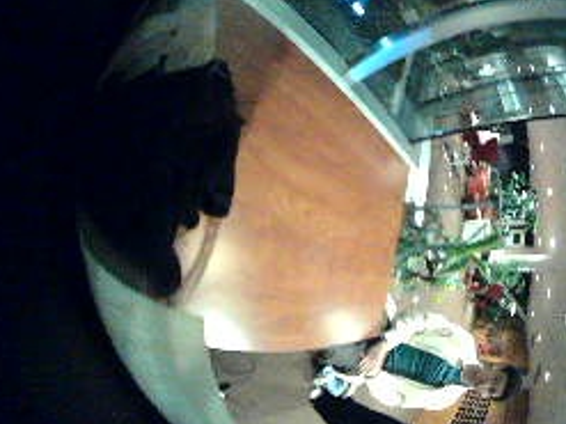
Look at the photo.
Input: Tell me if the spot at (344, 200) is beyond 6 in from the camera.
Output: Yes.
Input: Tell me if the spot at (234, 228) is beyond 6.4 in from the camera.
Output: Yes.
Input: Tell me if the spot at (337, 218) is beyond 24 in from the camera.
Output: No.
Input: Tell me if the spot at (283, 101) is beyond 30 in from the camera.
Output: No.
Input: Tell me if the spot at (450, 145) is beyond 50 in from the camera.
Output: Yes.
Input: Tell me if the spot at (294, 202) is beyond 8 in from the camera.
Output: Yes.
